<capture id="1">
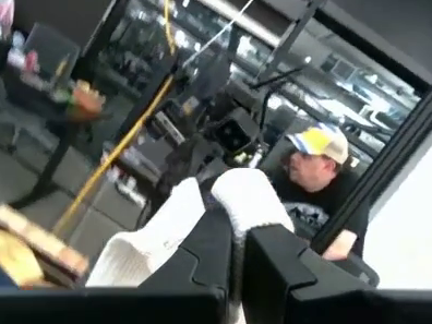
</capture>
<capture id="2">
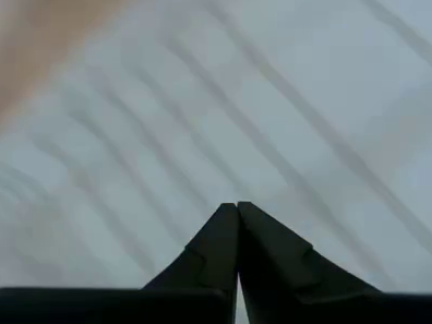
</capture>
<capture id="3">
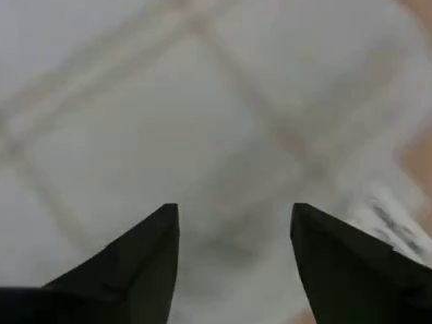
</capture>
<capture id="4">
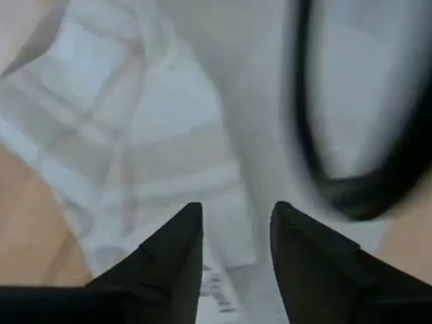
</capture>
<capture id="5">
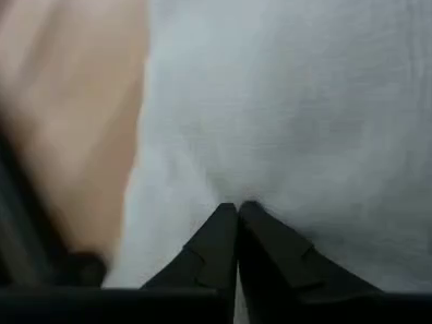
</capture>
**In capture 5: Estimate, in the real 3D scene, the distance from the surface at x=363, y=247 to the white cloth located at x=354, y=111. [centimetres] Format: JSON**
{"estimate_cm": 3.9}

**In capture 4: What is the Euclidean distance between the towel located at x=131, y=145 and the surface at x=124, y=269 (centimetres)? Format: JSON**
{"estimate_cm": 15.3}

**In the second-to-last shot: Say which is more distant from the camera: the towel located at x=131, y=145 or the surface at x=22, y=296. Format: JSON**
{"estimate": "towel located at x=131, y=145"}

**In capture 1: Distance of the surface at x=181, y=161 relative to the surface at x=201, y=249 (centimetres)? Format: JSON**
{"estimate_cm": 34.0}

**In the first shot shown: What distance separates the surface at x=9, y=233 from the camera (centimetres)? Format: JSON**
{"estimate_cm": 94.1}

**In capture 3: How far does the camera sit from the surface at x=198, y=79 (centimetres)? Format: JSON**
{"estimate_cm": 13.6}

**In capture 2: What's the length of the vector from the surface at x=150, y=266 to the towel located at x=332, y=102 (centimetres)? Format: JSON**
{"estimate_cm": 12.1}

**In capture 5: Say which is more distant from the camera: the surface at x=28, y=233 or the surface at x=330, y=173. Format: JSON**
{"estimate": "surface at x=28, y=233"}

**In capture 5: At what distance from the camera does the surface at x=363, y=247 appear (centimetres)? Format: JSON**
{"estimate_cm": 10.2}

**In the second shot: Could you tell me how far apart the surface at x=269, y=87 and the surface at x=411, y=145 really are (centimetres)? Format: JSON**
{"estimate_cm": 7.2}

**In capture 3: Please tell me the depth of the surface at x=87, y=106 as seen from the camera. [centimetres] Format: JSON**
{"estimate_cm": 12.7}

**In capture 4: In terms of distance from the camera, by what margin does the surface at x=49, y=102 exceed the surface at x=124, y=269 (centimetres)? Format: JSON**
{"estimate_cm": 16.7}

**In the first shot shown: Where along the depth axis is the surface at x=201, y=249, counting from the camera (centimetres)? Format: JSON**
{"estimate_cm": 7.3}

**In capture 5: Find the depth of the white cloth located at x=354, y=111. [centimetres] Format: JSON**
{"estimate_cm": 10.6}

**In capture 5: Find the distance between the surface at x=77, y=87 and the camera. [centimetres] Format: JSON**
{"estimate_cm": 18.6}

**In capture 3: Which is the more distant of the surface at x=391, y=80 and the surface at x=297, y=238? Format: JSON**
{"estimate": "surface at x=391, y=80"}

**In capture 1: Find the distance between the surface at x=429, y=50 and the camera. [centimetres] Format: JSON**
{"estimate_cm": 319.6}

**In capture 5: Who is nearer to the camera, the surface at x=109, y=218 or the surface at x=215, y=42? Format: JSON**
{"estimate": "surface at x=215, y=42"}

